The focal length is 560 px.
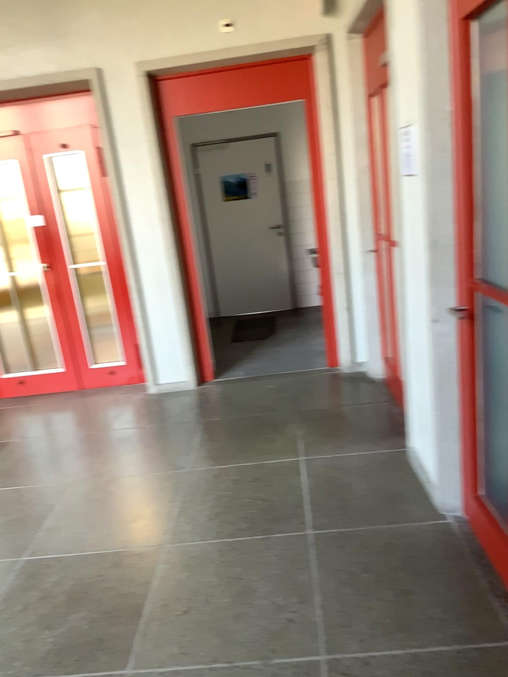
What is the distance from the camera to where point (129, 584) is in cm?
235

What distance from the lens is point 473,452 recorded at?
2326mm

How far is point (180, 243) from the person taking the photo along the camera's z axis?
439cm

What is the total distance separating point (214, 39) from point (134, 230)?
1.46 meters

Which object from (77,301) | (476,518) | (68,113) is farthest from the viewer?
(77,301)

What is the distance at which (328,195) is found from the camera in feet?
13.7

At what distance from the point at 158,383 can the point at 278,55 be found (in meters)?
2.63

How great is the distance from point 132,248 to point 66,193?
28.0 inches

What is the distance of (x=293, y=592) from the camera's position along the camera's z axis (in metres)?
2.18

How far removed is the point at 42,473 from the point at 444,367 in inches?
95.8

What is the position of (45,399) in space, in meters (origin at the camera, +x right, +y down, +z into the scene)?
(-1.76, 0.58, 4.74)

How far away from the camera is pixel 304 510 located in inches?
106

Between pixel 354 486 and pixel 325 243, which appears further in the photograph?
pixel 325 243

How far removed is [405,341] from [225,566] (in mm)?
1527

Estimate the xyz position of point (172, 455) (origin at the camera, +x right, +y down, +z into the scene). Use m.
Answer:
(-0.50, 0.76, 3.45)

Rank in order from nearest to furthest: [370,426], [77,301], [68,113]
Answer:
1. [370,426]
2. [68,113]
3. [77,301]

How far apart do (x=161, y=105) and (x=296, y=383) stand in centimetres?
231

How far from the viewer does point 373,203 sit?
12.8ft

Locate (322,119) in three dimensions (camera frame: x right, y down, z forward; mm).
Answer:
(504, -1527, 4035)

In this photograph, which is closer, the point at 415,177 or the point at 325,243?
the point at 415,177

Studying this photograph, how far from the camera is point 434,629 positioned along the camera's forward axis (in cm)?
192

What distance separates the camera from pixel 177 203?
432cm

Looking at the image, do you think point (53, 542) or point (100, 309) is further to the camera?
point (100, 309)
